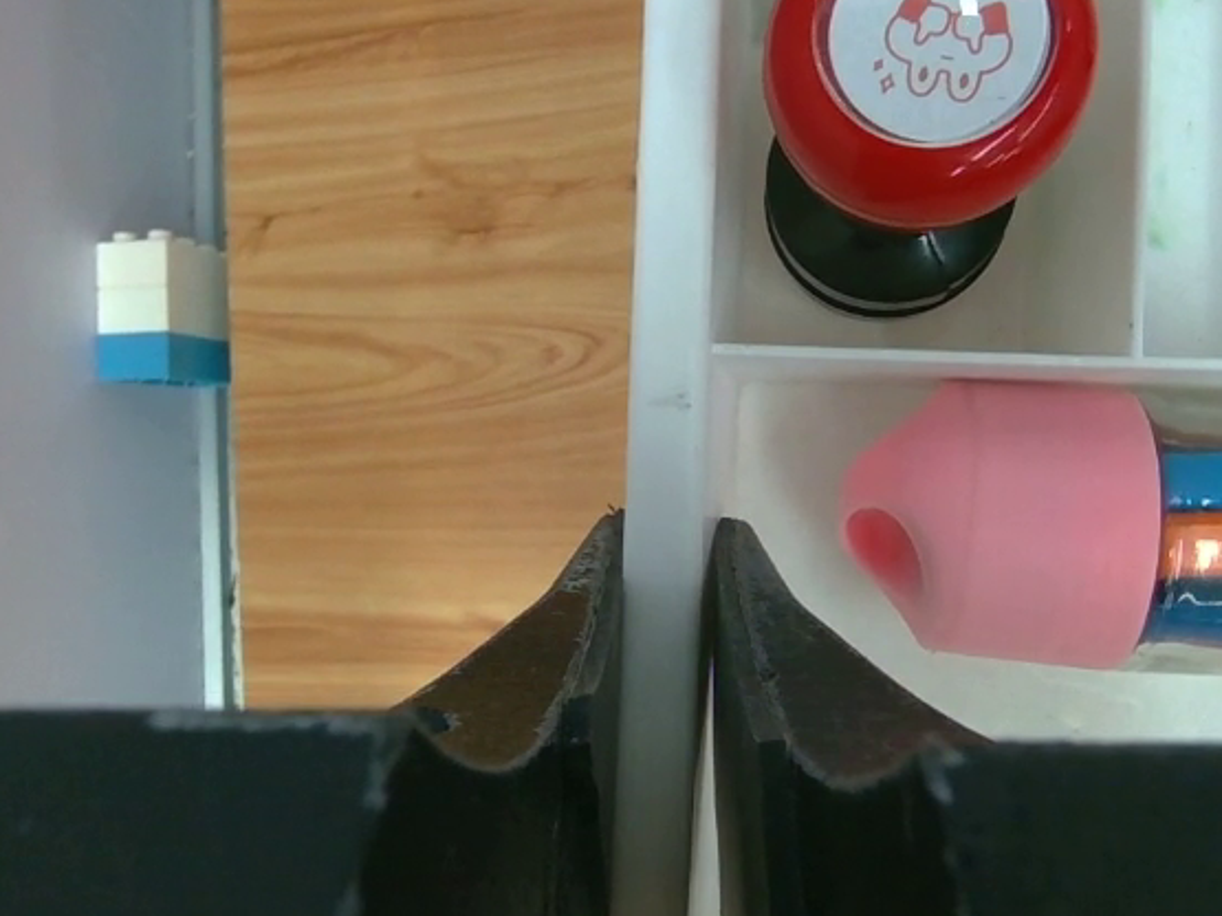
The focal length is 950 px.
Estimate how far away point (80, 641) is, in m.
0.38
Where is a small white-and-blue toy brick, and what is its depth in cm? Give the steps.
Location: (164, 307)
Edge pixels: (162, 230), (162, 384)
Size in pixels = 384 - 230 = 154 px
Real size ≈ 6.3 cm
Depth = focal length · real size / size in pixels = 950 · 6.3 / 154 = 38.9 cm
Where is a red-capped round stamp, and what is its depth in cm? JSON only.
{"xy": [928, 45], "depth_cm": 9.7}
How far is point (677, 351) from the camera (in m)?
0.11
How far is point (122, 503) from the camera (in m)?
0.41
